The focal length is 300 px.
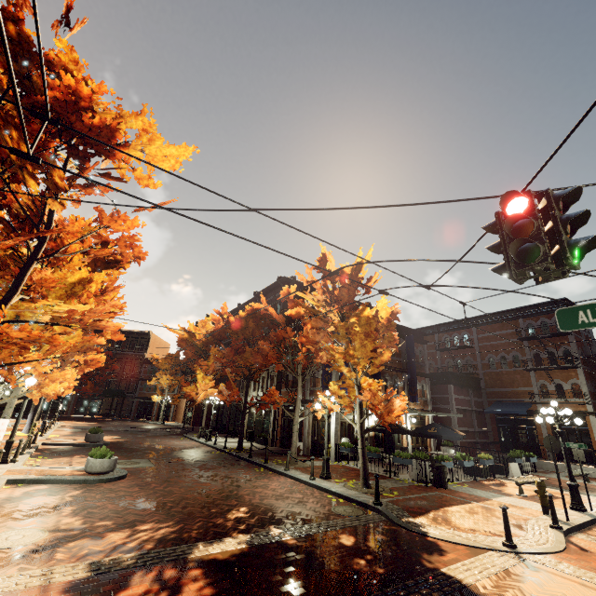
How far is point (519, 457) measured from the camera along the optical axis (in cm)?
1802

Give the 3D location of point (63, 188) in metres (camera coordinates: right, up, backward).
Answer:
(-4.82, 2.25, -6.14)

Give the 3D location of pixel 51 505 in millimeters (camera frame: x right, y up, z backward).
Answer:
(-6684, -5622, -8086)

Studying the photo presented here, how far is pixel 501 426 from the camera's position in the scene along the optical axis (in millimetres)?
25578

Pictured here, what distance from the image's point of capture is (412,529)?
7.94 meters

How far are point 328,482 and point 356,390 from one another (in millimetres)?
3887

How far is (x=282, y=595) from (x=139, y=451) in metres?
16.6

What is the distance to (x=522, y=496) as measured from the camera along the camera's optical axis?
1221 centimetres

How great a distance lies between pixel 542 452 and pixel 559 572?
2207 cm

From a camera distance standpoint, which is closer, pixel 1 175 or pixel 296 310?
pixel 1 175

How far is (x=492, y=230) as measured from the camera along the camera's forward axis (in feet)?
12.4

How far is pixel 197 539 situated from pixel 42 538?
10.2 feet

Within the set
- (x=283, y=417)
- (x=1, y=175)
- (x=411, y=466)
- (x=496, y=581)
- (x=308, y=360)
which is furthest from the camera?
(x=283, y=417)

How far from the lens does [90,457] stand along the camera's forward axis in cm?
1129

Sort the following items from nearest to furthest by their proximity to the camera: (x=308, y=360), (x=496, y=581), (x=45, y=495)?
(x=496, y=581) < (x=45, y=495) < (x=308, y=360)

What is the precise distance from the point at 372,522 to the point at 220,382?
31.0 m

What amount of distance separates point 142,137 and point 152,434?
2762cm

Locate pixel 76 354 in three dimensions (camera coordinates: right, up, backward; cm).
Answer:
(-472, -120, -636)

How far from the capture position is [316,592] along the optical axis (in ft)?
16.2

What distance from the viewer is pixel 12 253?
448 inches

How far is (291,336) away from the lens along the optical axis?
17641 mm

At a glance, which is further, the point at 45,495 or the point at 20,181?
the point at 45,495
